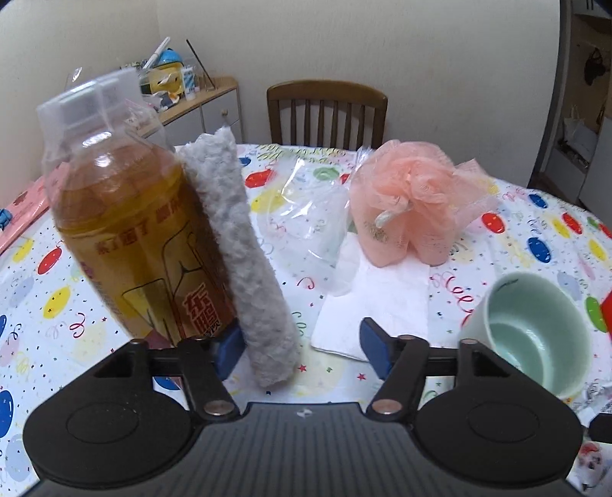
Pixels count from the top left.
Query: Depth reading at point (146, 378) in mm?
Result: roughly 64 millimetres
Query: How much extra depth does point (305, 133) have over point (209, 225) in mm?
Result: roughly 882 millimetres
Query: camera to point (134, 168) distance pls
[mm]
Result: roughly 84 millimetres
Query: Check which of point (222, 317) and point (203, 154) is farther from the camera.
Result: point (222, 317)
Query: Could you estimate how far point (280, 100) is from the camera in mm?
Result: roughly 927 millimetres
